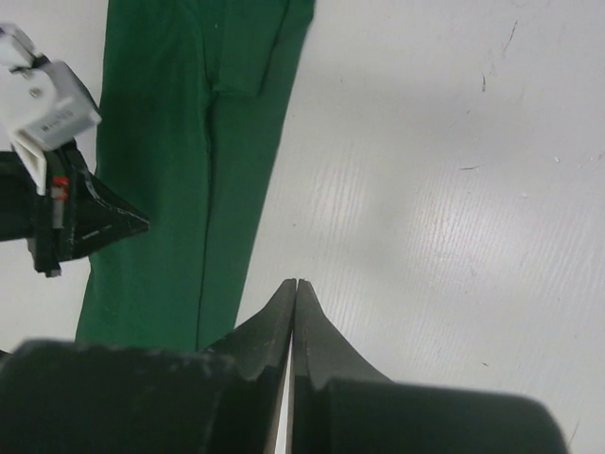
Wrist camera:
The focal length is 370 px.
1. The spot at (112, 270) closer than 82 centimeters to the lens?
Yes
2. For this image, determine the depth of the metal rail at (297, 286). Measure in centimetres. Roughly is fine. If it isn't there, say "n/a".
n/a
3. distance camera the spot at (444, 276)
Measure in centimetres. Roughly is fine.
35 centimeters
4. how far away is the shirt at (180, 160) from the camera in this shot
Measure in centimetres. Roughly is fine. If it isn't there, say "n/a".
38 centimeters
